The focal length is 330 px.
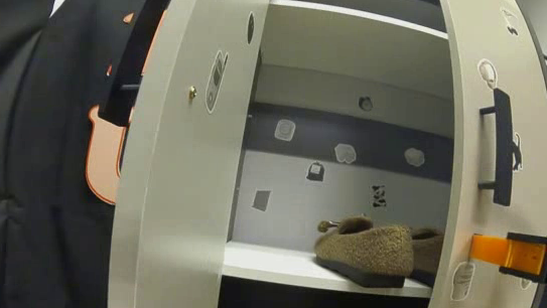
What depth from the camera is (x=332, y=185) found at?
710mm

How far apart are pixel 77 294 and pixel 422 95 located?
45.68 inches

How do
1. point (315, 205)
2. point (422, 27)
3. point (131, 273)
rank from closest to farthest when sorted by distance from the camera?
1. point (131, 273)
2. point (422, 27)
3. point (315, 205)

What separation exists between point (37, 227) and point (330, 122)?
0.841m

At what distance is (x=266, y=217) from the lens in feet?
2.297

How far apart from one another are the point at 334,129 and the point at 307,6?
0.322m

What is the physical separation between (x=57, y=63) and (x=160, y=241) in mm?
938

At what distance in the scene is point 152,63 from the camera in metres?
0.173

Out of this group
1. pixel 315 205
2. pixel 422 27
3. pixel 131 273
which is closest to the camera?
pixel 131 273

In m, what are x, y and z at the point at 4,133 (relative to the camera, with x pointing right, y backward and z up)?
(-0.698, -0.633, 0.110)

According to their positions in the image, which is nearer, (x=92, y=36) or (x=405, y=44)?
(x=405, y=44)

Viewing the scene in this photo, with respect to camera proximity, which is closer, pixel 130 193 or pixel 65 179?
pixel 130 193

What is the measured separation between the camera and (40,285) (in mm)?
680

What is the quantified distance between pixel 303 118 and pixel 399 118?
0.761ft

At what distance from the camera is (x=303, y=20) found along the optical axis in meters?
0.546

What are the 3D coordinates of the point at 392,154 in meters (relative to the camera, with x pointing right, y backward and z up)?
(0.276, -0.717, 0.008)

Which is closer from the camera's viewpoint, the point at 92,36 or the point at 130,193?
the point at 130,193

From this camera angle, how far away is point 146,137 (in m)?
0.164

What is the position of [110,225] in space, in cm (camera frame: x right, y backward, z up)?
(-44.7, -77.8, -20.7)

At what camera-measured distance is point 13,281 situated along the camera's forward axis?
600 millimetres

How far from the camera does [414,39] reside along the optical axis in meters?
0.528

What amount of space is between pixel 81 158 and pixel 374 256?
0.816 m

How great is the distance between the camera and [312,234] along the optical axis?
0.697 meters
